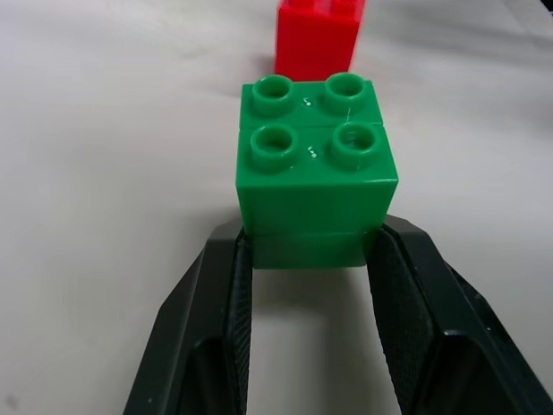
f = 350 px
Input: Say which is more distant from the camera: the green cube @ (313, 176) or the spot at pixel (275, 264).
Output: spot at pixel (275, 264)
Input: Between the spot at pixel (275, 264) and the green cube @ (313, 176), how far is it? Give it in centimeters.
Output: 3.4
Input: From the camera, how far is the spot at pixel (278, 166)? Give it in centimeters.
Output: 7.6
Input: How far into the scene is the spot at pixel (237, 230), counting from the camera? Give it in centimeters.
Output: 8.7
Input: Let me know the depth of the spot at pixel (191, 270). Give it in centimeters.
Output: 7.5
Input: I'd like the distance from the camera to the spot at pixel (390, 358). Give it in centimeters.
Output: 8.0
